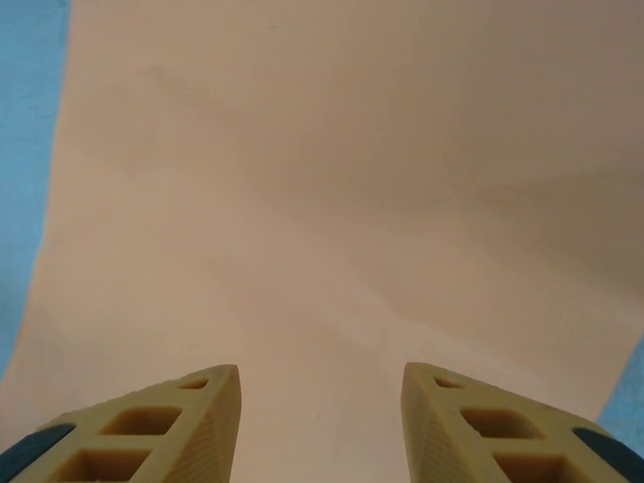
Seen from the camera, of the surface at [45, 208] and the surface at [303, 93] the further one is the surface at [45, 208].
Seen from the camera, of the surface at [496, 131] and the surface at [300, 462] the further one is the surface at [300, 462].
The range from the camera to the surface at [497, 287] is 12.9 cm.
